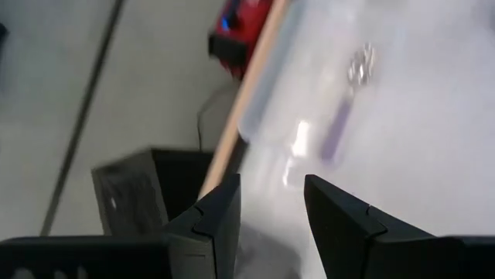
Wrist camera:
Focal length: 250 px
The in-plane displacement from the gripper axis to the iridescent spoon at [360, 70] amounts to 5.8 inches right and 1.1 inches up.
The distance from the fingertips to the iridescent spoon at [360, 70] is 12.3 inches.
